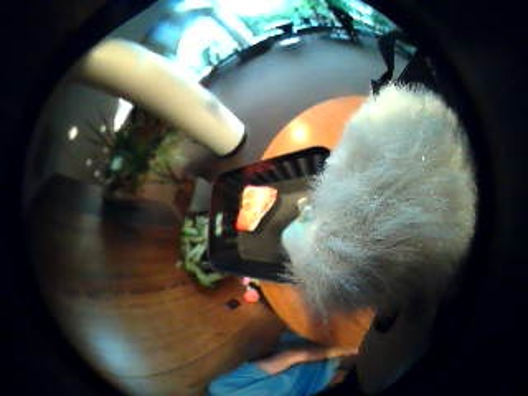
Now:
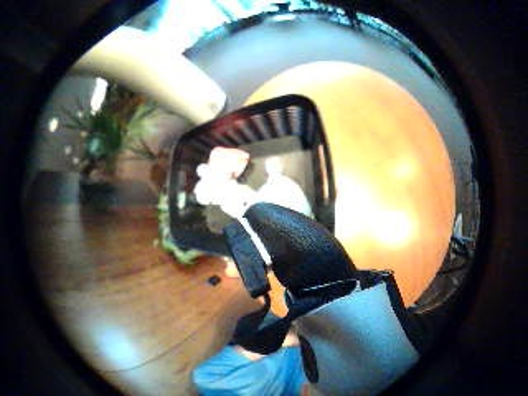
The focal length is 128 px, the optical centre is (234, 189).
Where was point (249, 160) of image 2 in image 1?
[277, 196]
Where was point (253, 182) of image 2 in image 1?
[281, 215]
